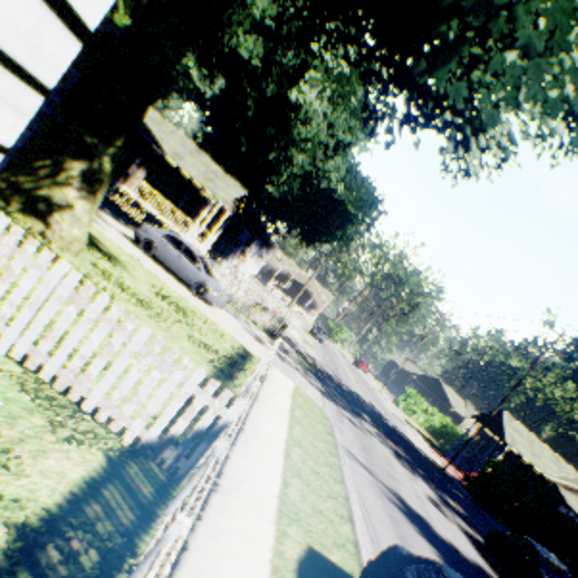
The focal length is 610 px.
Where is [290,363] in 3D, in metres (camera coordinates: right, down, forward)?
(0.17, 4.00, 31.31)

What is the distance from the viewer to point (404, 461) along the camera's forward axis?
94.6 ft

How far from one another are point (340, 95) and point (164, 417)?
47805 millimetres

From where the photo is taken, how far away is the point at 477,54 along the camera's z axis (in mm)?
14540

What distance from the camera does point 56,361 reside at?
8405 mm

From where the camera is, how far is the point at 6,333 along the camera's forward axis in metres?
8.43

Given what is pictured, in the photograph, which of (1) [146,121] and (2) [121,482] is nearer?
(2) [121,482]

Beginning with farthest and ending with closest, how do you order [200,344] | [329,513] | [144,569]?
1. [200,344]
2. [329,513]
3. [144,569]

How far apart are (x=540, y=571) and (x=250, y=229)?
49773mm

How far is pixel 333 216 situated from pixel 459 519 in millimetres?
34741

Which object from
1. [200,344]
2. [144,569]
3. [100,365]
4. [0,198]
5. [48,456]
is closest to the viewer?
[144,569]

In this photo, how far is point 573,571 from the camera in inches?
924

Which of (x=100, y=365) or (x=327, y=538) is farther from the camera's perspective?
(x=327, y=538)

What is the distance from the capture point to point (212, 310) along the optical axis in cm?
2856

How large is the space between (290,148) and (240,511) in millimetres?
42852

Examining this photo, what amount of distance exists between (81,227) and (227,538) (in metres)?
11.9

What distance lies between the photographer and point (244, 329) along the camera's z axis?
30975 millimetres

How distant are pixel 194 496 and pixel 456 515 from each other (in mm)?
22472

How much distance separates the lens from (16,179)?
17.4 m

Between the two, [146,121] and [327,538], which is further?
[146,121]

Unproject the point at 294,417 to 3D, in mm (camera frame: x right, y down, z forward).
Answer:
(206, 4012, 18443)

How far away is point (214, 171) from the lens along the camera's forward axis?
164ft

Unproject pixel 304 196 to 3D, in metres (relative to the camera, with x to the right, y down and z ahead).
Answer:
(1.56, -7.31, 55.42)
